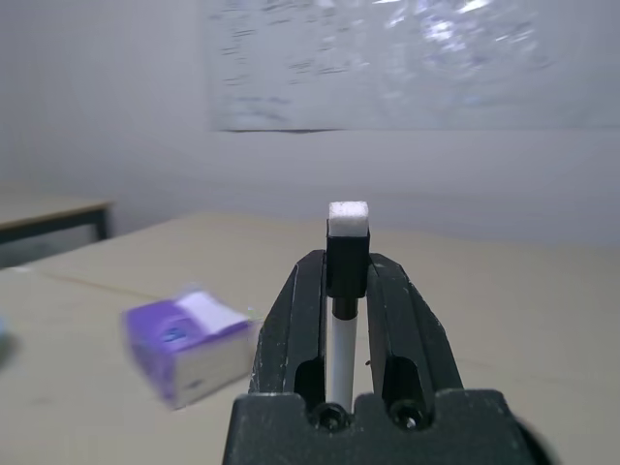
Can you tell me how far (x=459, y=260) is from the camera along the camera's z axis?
798mm

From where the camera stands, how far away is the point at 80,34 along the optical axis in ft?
5.144

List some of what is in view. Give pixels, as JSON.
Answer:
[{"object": "white pen", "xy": [341, 360]}]

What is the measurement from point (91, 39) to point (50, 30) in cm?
24.4

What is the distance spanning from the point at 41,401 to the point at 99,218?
1.162 meters

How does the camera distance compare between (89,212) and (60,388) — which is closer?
(60,388)

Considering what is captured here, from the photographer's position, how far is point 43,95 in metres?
1.762

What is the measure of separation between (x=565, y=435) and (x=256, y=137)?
124.3 centimetres

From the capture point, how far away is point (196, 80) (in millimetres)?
1413

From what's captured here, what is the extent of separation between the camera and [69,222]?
128.3 centimetres

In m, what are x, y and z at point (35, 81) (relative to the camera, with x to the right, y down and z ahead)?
(-1.257, -0.694, 1.757)

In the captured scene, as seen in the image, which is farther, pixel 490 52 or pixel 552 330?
pixel 490 52

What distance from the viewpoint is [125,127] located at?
1.622 meters

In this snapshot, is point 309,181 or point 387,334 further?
point 309,181

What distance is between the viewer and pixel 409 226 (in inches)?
49.14

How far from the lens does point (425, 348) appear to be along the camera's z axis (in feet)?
0.277

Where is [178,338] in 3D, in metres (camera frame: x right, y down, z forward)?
(-0.122, 0.103, 0.365)

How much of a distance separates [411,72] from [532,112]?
13.47 inches
